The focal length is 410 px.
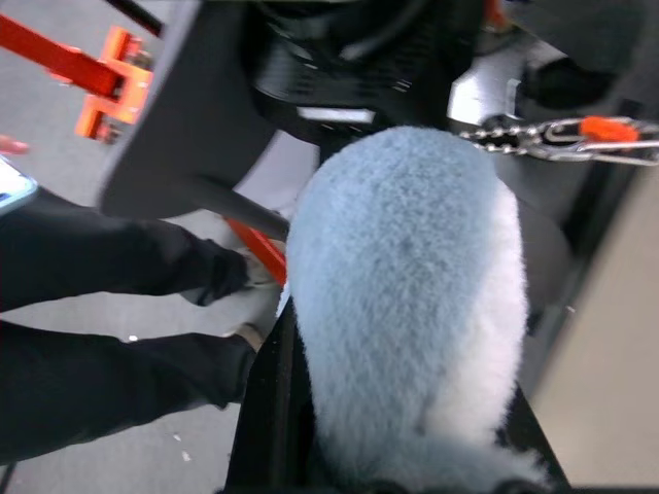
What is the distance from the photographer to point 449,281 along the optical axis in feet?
0.188

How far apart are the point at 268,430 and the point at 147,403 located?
0.640 metres

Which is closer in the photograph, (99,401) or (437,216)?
(437,216)

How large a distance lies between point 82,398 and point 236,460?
564 millimetres

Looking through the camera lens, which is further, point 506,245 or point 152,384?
point 152,384

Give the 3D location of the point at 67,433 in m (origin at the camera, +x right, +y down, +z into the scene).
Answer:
(-0.319, 0.233, 0.499)

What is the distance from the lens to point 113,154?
0.868 feet

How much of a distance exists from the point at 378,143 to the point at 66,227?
1.922 feet

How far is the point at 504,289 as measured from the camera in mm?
60

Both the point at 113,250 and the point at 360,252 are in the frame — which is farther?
the point at 113,250

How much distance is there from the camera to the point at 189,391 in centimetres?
69.4

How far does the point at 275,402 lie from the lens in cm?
6.0

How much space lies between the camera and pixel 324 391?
0.060 meters

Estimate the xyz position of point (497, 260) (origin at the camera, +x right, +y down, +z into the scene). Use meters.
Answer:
(0.026, 0.002, 0.060)

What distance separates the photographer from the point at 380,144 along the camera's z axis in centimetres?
6.6

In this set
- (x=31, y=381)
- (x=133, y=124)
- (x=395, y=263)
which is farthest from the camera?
(x=31, y=381)

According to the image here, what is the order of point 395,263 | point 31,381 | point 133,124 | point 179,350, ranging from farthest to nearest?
1. point 179,350
2. point 31,381
3. point 133,124
4. point 395,263

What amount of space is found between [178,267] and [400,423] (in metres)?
0.742

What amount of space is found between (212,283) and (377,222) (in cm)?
83.5

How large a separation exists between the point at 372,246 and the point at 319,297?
0.038 feet

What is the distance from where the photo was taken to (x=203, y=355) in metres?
0.752

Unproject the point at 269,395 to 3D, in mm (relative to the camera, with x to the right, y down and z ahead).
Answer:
(-8, 23, 61)

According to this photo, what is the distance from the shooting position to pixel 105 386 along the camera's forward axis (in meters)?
0.541
